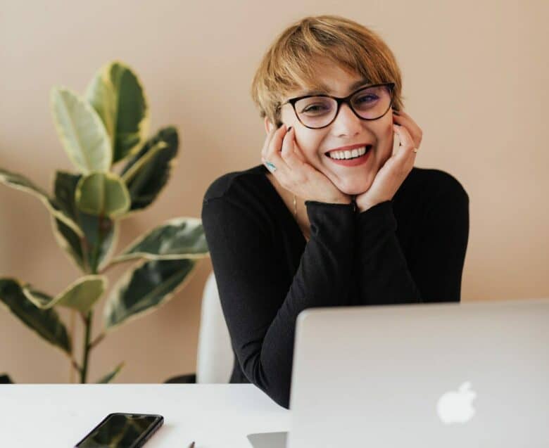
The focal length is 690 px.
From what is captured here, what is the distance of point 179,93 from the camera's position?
226cm

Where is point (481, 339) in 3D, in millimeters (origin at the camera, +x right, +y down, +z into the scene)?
(224, 125, 745)

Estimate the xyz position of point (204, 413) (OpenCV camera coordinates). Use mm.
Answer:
(-110, 297, 1077)

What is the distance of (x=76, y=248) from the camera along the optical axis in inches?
82.4

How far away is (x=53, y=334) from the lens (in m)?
2.07

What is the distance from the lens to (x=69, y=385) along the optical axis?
1.21 meters

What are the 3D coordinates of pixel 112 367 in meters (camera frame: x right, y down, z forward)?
(-0.56, 0.50, 2.38)

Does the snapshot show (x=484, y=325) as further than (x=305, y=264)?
No

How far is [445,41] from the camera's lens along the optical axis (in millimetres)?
2359

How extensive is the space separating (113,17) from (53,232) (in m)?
0.73

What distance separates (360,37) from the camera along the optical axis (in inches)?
51.9

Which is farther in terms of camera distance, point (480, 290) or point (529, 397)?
point (480, 290)

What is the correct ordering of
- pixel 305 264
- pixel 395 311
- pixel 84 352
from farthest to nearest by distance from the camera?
pixel 84 352 → pixel 305 264 → pixel 395 311

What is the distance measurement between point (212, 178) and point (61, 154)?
50 cm

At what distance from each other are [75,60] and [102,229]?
1.90 feet

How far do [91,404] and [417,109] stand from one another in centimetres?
165

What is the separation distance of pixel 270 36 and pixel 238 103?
248mm

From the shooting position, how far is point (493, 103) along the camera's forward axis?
7.86 ft

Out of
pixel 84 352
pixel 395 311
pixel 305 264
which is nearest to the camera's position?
pixel 395 311

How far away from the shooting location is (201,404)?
43.8 inches

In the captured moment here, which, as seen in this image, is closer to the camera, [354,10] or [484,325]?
[484,325]

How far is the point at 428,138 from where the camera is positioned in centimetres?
240

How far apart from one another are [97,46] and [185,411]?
1494 mm
